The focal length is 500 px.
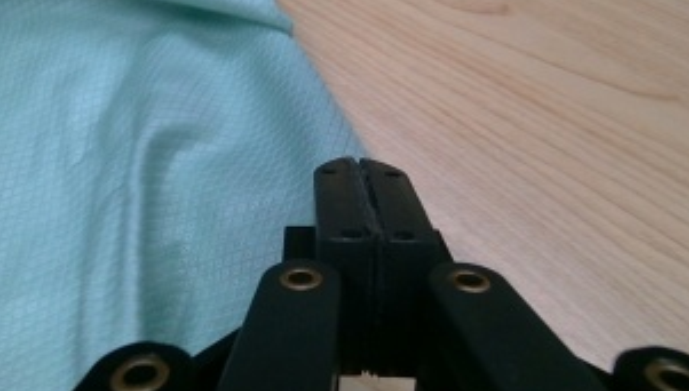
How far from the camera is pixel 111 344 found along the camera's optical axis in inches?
5.04

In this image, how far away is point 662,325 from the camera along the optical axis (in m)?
0.141

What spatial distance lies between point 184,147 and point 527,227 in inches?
4.24

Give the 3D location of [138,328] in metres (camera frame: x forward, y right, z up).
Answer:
(0.130, -0.055, -0.035)

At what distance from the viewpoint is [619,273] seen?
14.6 cm

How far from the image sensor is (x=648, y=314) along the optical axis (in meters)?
0.142

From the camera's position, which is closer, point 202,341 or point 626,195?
point 202,341

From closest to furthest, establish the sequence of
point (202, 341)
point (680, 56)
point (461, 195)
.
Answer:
point (202, 341), point (461, 195), point (680, 56)

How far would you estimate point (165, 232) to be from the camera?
143 millimetres

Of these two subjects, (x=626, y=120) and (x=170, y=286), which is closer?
(x=170, y=286)

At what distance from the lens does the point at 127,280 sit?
0.136 metres

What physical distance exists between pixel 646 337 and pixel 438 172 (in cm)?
7.2

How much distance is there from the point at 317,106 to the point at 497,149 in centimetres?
6.0

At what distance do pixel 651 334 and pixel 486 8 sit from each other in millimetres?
124

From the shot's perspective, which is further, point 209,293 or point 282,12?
point 282,12

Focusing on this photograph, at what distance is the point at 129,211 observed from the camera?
0.143 m

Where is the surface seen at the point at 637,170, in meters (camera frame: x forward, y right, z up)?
(0.162, 0.092, 0.008)

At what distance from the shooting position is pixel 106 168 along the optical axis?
152 mm

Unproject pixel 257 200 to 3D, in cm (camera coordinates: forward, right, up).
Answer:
(14.8, -2.6, -0.1)

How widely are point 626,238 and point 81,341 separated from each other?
0.515 feet

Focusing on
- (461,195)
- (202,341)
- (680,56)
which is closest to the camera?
(202,341)

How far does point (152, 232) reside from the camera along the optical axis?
5.60 inches

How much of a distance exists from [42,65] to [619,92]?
7.97 inches
